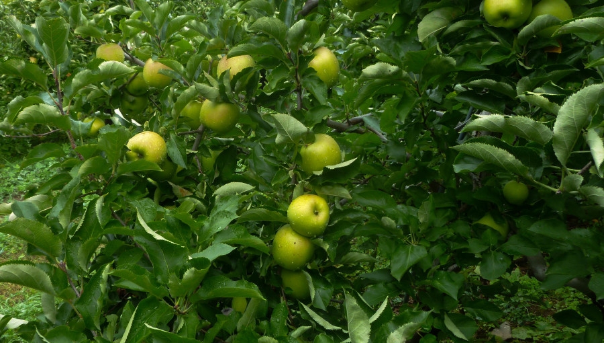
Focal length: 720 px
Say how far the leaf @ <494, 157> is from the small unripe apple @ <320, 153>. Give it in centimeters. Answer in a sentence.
The 3D distance between the leaf @ <494, 157> and the small unripe apple @ <320, 153> comes to 27.7 cm.
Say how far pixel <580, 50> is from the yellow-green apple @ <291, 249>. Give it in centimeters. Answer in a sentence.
The 3D distance between pixel <580, 50> and the yellow-green apple @ <291, 249> comes to 58.9 cm.
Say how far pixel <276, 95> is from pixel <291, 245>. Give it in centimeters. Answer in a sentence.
The 3D distance between pixel <276, 95> and pixel <291, 245> comes to 29.8 cm.
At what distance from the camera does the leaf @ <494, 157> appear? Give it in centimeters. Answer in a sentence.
The camera is separated from the leaf @ <494, 157> by 104.6 cm.
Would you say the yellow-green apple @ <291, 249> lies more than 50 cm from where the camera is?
Yep.
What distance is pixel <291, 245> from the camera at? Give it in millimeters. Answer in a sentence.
In this image, the depth of pixel <291, 245> is roughly 1155 mm.
